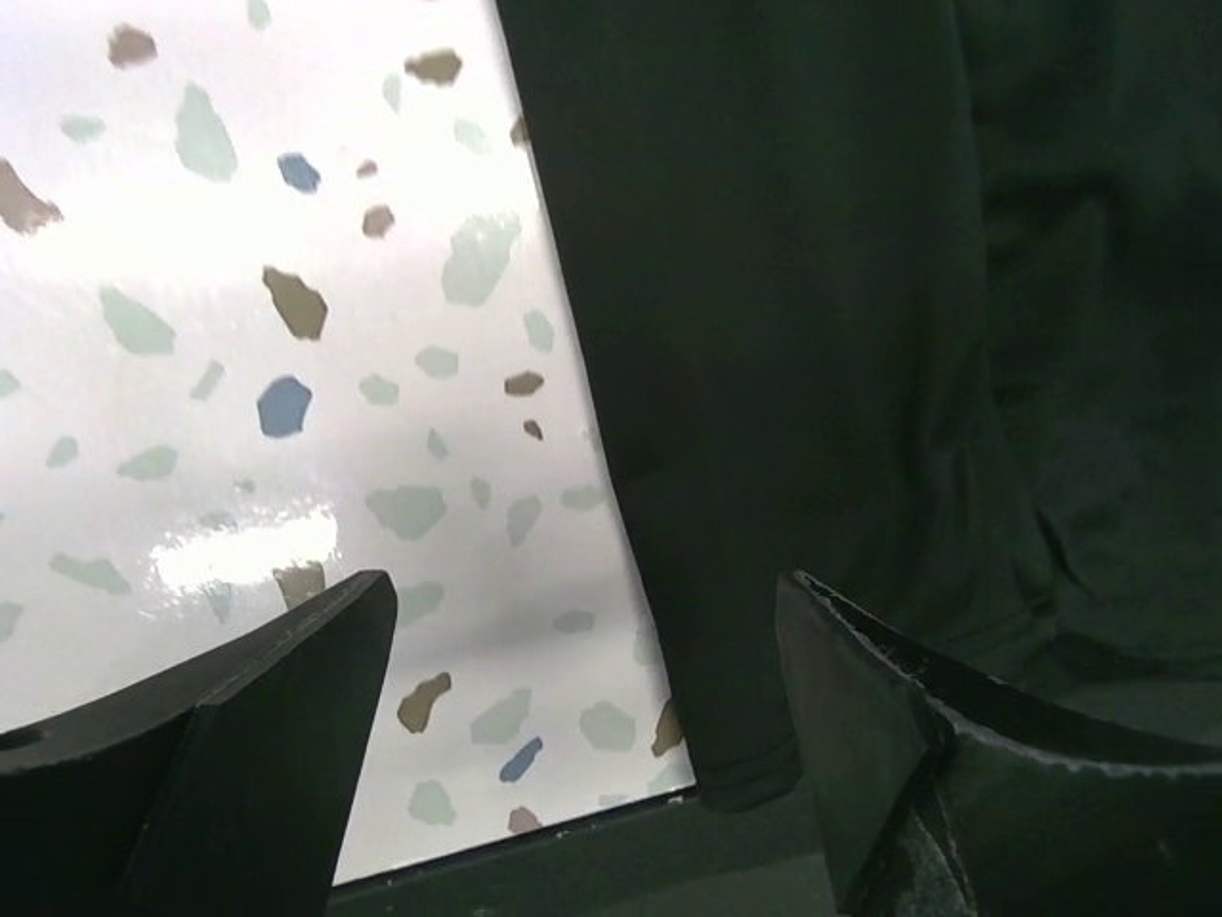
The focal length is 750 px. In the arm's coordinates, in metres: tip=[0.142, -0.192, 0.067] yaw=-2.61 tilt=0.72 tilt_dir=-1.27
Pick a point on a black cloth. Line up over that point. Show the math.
Black cloth: pixel (892, 249)
Going straight down, the gripper lands at: (550, 523)
Offset right in the image ≈ 0.094 m
Offset up in the image ≈ 0.075 m
Image right, in the arm's axes = (cos(yaw), sin(yaw)) = (cos(-2.61), sin(-2.61)) = (-0.862, -0.507)
Image up, in the arm's axes = (-sin(yaw), cos(yaw)) = (0.507, -0.862)
Move = offset right × image right + offset up × image up = 0.094 × (-0.862, -0.507) + 0.075 × (0.507, -0.862) = (-0.043, -0.112) m
Goal = tip + move = (0.142, -0.192) + (-0.043, -0.112) = (0.099, -0.304) m
Distance to move = √((-0.043)² + (-0.112)²) = 0.120 m
Lined up to begin with (within 0.02 m)? 0.120 ≥ 0.02, so no
